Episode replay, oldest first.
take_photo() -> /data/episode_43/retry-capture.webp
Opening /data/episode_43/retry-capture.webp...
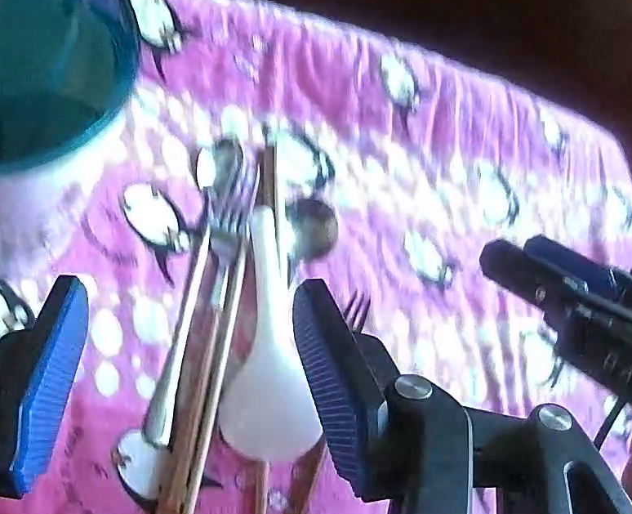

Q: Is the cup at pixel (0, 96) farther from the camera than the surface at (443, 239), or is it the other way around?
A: The surface at (443, 239).
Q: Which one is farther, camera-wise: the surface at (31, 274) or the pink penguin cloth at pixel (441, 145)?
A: The pink penguin cloth at pixel (441, 145).
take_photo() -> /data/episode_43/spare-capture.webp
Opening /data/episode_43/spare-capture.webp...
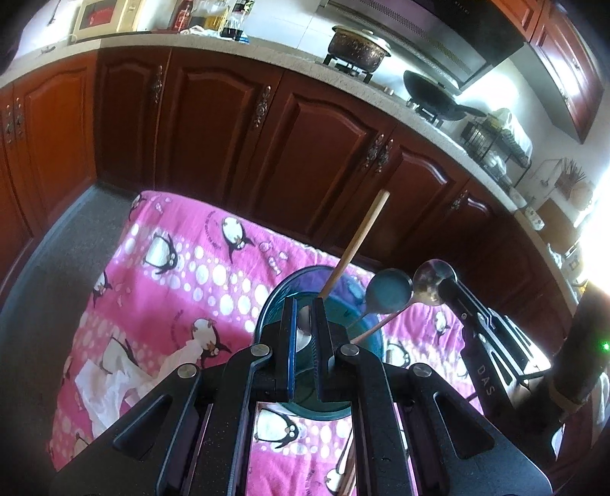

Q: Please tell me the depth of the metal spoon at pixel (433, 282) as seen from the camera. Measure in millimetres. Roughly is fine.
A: 168 millimetres.
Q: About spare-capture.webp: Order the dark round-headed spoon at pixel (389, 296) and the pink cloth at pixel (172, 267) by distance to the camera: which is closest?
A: The dark round-headed spoon.
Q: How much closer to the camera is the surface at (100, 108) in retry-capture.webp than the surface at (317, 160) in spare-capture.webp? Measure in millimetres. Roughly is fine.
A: 614 millimetres.
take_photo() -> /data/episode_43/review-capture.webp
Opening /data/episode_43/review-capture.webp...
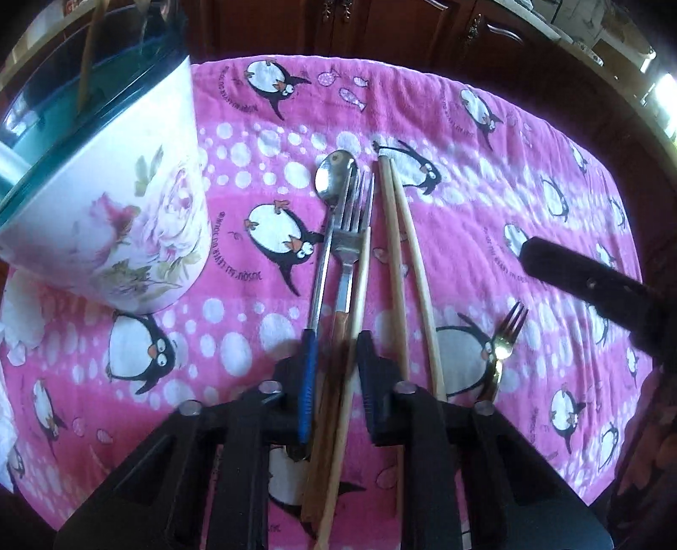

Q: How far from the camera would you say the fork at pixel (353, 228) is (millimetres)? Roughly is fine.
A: 160 millimetres.
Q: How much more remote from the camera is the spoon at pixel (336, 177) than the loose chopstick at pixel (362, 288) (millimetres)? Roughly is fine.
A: 29 millimetres.
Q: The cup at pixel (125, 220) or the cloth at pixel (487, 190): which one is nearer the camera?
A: The cup.
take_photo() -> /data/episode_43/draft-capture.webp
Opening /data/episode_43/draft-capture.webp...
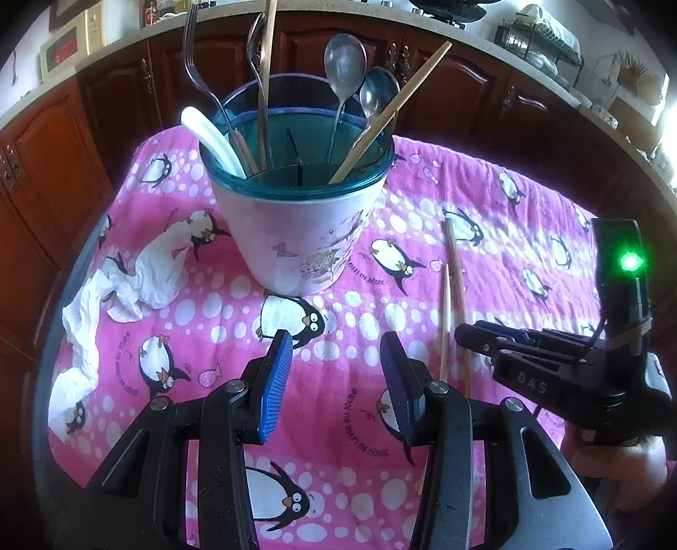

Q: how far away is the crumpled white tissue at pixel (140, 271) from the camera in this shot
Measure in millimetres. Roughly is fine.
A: 169 millimetres.
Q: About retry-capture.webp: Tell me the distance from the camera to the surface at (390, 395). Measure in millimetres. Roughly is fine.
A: 87 millimetres.
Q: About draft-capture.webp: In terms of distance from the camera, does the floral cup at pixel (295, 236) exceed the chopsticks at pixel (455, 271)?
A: No.
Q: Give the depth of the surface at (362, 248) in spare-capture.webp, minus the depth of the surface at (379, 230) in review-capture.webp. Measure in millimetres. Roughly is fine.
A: 904 millimetres.
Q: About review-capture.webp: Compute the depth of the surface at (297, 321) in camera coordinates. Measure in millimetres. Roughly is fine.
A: 133 millimetres.
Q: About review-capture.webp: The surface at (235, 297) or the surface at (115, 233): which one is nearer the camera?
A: The surface at (115, 233).
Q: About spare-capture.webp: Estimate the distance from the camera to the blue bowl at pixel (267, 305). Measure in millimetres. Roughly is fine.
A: 169 millimetres.
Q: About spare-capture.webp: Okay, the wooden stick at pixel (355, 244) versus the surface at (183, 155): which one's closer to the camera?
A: The wooden stick at pixel (355, 244).
